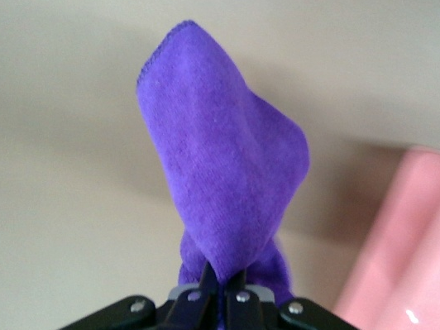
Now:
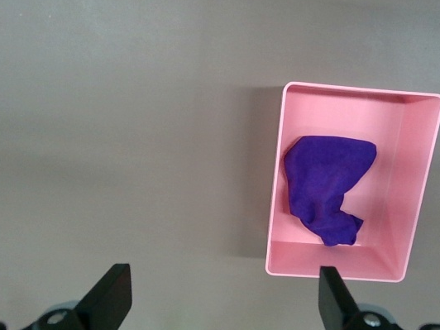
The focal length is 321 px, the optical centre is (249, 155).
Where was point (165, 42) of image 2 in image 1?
[230, 38]
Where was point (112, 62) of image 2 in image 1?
[129, 57]
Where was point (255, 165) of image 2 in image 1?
[336, 254]
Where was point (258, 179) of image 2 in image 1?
[334, 273]
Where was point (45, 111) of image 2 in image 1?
[1, 120]
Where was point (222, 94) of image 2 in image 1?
[312, 144]
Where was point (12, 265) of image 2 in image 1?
out of view
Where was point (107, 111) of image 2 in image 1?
[109, 138]
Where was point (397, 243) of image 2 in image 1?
out of view
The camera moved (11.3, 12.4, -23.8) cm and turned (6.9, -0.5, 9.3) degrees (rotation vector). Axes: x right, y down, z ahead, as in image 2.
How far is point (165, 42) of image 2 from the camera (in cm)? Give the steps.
Match in image 1: (230, 38)
Lens distortion: small
With the camera's turn undone = (230, 38) rotated by (-6.9, 0.5, -9.3) degrees = (218, 84)
Disparity in x = 218 - 165 = 53 px
Pixels from centre = 218 - 249 = -31 px
Depth = (focal length × move right - pixels from centre × move ahead) / disparity = (321 × 11.3 - (-31) × (-23.8)) / 53 = (3627.3 - 737.8) / 53 = 2889.5 / 53 = 54.5 cm
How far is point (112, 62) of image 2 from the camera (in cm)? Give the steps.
Match in image 1: (129, 57)
Lens distortion: small
With the camera's turn undone = (129, 57) rotated by (-6.9, 0.5, -9.3) degrees = (124, 118)
Disparity in y = 118 - 62 = 56 px
Pixels from centre = 118 - 155 = -37 px
Depth = (focal length × move down - pixels from centre × move ahead) / disparity = (321 × 12.4 - (-37) × (-23.8)) / 56 = (3980.4 - 880.6) / 56 = 3099.8 / 56 = 55.4 cm
